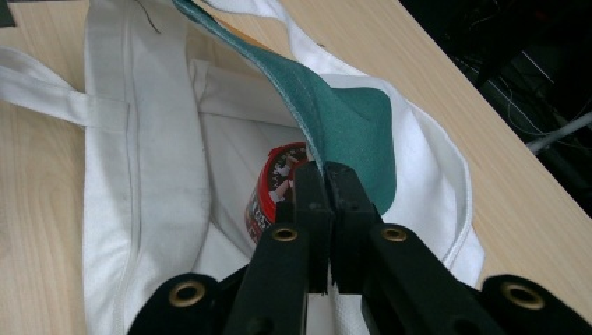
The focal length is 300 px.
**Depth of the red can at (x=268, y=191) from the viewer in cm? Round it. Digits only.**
19

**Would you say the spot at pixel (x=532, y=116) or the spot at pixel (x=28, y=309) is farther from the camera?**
spot at pixel (x=532, y=116)

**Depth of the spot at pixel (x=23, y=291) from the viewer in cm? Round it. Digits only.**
19

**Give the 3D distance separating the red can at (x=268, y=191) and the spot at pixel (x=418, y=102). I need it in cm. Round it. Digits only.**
29

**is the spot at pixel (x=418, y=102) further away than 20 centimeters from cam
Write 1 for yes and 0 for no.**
1

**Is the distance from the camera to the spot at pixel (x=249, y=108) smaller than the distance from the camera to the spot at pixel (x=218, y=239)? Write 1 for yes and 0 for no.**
0

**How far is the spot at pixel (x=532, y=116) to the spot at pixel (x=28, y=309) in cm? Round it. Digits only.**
218

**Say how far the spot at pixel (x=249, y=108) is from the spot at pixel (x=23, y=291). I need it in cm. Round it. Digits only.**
22

